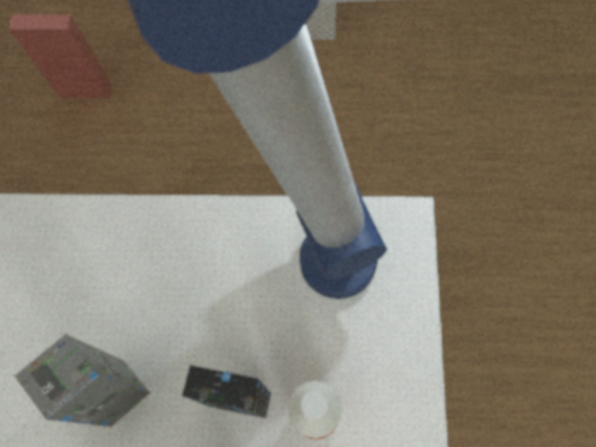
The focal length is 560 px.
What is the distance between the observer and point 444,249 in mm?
1819

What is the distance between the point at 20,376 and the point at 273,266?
39.6 centimetres

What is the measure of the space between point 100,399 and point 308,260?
13.94 inches

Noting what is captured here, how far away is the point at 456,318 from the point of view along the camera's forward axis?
172.9 cm

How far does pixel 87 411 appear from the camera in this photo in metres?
0.694

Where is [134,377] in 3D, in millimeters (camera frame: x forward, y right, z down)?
(811, -241, 227)

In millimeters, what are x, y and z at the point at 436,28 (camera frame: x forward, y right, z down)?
(2162, 527, -736)

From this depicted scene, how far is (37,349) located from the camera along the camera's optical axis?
0.860 meters

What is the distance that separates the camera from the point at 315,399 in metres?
0.615

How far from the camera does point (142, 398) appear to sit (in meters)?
0.818

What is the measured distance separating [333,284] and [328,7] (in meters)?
1.446

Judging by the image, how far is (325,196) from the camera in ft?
1.817

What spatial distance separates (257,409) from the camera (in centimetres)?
69.7
